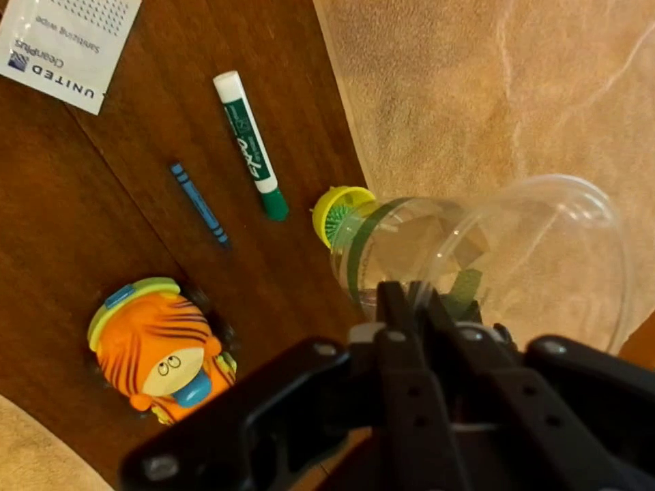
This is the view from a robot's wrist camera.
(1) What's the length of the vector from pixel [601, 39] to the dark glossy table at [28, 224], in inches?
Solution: 23.3 in
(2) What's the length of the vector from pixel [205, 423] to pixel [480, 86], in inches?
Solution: 18.5 in
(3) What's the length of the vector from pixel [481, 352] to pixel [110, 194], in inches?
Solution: 11.8 in
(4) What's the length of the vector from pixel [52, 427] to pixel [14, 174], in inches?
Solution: 7.7 in
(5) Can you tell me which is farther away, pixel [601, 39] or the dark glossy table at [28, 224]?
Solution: Pixel [601, 39]
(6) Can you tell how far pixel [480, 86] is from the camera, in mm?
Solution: 490 mm
